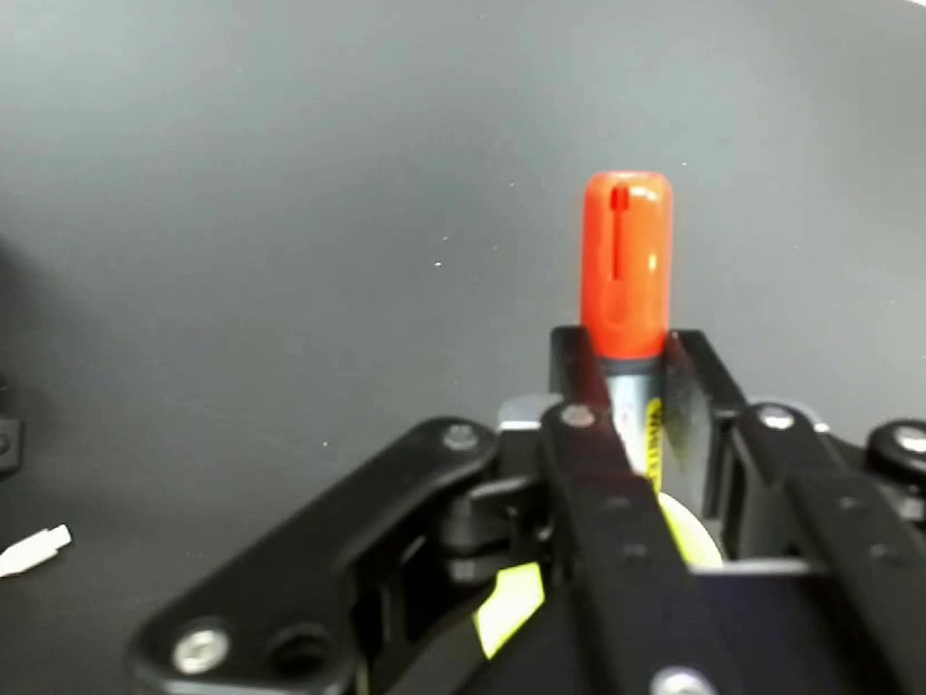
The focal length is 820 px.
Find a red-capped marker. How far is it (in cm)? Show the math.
Pixel: (629, 197)
Edges: (586, 329), (668, 331)
Apparent size = sqrt((668 - 586)**2 + (331 - 329)**2) = 82 px
True size ~ 1.7 cm
Distance from the camera = focal length * true size / apparent size = 820 * 1.7 / 82 = 17.0 cm
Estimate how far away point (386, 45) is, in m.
0.396
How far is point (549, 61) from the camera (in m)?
0.404
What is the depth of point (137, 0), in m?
0.387
